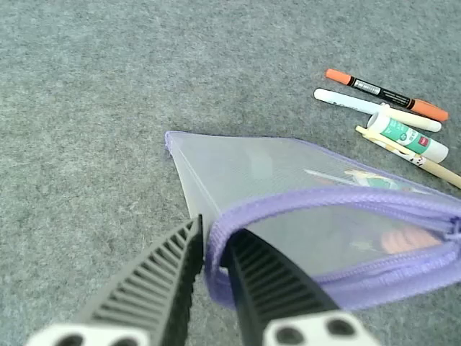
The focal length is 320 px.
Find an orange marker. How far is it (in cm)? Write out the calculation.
Location: (421, 107)
Edge pixels: (327, 70), (447, 117)
Span in pixels = √((447 − 327)² + (117 − 70)²) = 129 px
Physical span ≈ 14.2 cm
Distance from the camera = focal length × physical span ÷ span in pixels = 320 × 14.2 ÷ 129 = 35.2 cm
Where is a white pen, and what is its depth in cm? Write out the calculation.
Location: (328, 96)
Edge pixels: (315, 91), (440, 126)
Span in pixels = √((440 − 315)² + (126 − 91)²) = 130 px
Physical span ≈ 14.2 cm
Distance from the camera = focal length × physical span ÷ span in pixels = 320 × 14.2 ÷ 130 = 35.0 cm
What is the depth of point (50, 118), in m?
0.297
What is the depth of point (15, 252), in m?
0.264
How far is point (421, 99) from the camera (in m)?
0.364
